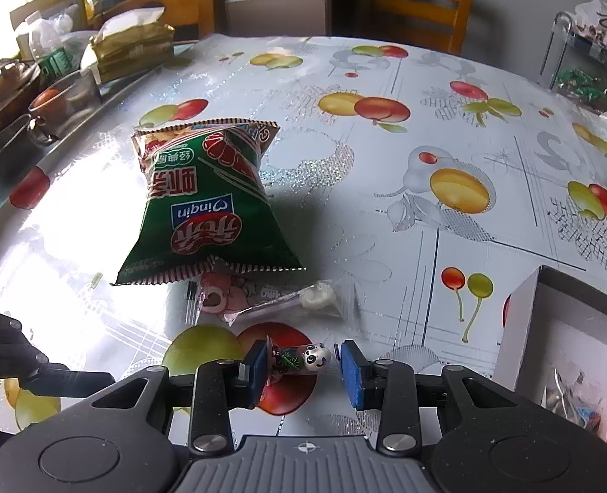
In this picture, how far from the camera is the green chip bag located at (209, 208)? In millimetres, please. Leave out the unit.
168
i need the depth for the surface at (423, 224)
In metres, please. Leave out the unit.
0.221
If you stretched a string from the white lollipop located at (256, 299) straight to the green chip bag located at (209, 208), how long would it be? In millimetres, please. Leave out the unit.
57
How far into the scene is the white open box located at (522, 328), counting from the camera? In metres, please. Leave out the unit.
0.133
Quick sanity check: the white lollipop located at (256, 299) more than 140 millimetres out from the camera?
yep
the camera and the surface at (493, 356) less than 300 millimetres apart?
yep
